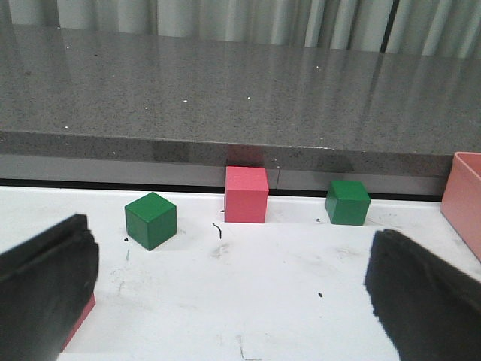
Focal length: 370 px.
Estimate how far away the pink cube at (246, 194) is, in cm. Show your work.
True span ≈ 8.1 cm
Endpoints: (245, 222), (248, 167)
Span in the image = √((248 - 245)² + (222 - 167)²) = 55 px
Depth = focal length × true span / span in the image = 370 × 8.1 / 55 = 54.5 cm
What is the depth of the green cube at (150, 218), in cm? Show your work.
True span ≈ 7.3 cm
Endpoints: (128, 234), (173, 204)
Span in the image = √((173 - 128)² + (234 - 204)²) = 54 px
Depth = focal length × true span / span in the image = 370 × 7.3 / 54 = 50.0 cm
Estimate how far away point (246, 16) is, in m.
1.099
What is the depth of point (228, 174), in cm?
54.0
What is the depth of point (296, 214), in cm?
56.8
